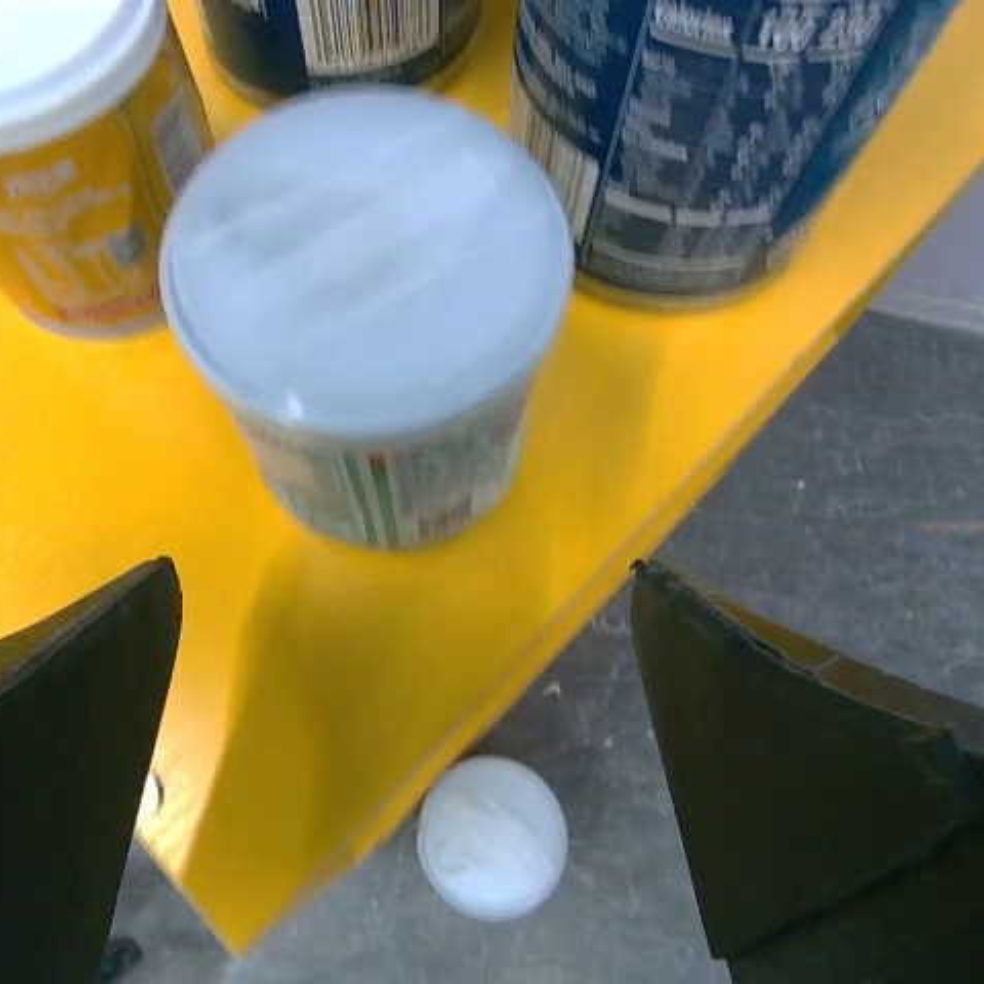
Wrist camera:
In a mirrored, selfie-style preview of this shot, which way from the blue can at pixel (x=277, y=50) is the wide can at pixel (x=46, y=124): right or left? Right
Judging sizes from this photo as if everything were the same distance away, would you overestimate or underestimate the size of the white-lidded can at pixel (x=367, y=247) relative to the blue can at pixel (x=277, y=50)? Overestimate
After a horizontal flip of the image, would the wide can at pixel (x=46, y=124) sit on the right side of the white-lidded can at pixel (x=367, y=247)? Yes
Poking the blue can at pixel (x=277, y=50) so it moves toward the image's vertical centre line: left or right side? Left
Suppose a person claims the blue can at pixel (x=277, y=50) is closer to the lens than the white-lidded can at pixel (x=367, y=247). Is that person right or wrong? Wrong
